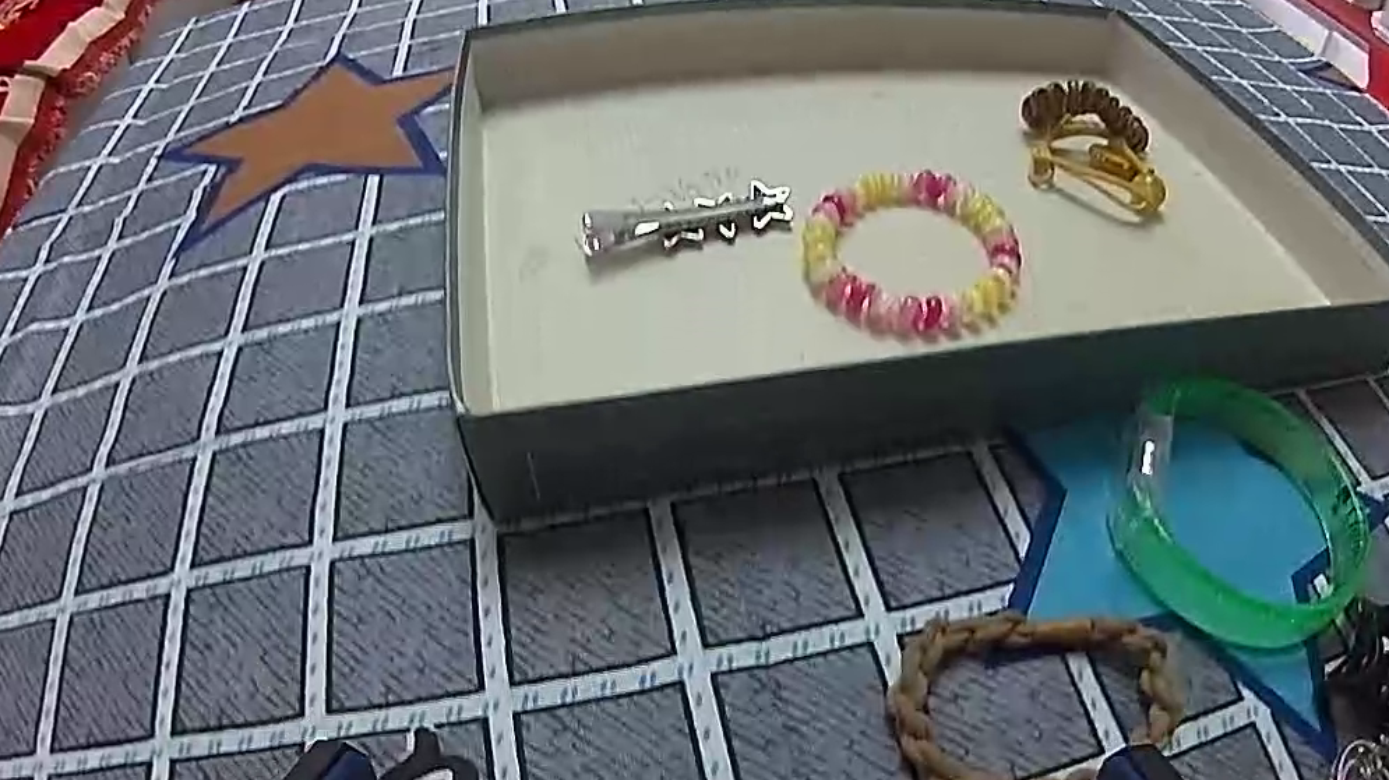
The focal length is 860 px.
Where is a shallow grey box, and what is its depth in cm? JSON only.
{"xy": [691, 92], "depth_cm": 30.6}
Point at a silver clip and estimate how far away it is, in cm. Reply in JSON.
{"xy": [667, 225], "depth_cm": 24.3}
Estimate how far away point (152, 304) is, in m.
0.238
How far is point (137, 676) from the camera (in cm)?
15.9
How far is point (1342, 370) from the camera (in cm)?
22.4
